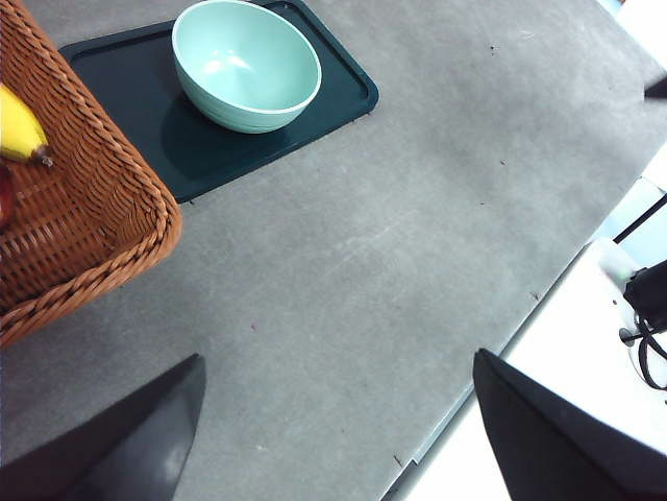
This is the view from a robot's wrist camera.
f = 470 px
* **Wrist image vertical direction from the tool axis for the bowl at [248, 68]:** up
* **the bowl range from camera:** 44.2 centimetres
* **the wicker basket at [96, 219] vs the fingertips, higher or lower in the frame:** higher
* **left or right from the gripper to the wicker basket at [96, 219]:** left
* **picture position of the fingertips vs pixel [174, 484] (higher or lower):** higher
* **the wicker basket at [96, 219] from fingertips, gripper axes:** left 16.8 centimetres; down 2.3 centimetres; forward 20.7 centimetres
